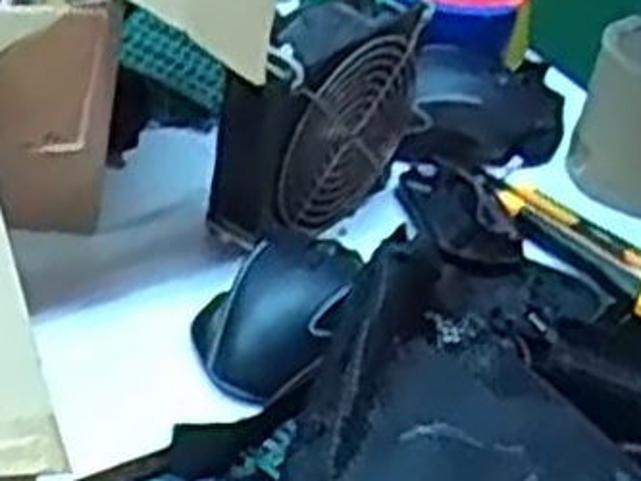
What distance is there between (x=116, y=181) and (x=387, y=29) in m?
0.179

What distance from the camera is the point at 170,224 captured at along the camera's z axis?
75.8cm

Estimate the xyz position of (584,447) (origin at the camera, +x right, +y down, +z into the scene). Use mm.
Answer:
(113, 89, 595)

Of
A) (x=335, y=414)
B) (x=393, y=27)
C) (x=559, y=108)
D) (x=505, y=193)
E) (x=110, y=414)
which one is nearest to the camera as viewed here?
(x=335, y=414)

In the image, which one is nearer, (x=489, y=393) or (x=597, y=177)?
(x=489, y=393)

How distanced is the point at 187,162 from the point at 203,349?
0.525ft

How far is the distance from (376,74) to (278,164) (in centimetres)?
7.6

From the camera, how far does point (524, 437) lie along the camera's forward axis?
0.587 metres

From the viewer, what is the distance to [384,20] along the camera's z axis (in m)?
0.725

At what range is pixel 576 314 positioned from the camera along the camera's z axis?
0.717 meters

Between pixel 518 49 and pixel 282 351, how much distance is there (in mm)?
334

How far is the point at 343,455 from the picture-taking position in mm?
543

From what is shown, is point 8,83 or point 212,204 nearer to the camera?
point 8,83

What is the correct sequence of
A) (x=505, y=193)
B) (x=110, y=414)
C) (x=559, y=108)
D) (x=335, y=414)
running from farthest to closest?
(x=559, y=108) > (x=505, y=193) > (x=110, y=414) > (x=335, y=414)

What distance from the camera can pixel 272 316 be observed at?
0.656 meters

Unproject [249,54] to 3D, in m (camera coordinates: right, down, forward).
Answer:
(-0.034, -0.088, 0.657)

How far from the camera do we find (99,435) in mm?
631

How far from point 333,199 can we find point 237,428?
17.7 centimetres

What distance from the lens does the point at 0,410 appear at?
44.8cm

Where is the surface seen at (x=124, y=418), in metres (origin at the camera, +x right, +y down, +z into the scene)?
(-0.092, 0.084, 0.637)

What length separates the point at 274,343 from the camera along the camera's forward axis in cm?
65.2

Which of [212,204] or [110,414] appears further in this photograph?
[212,204]

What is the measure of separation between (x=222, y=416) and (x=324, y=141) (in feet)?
0.549
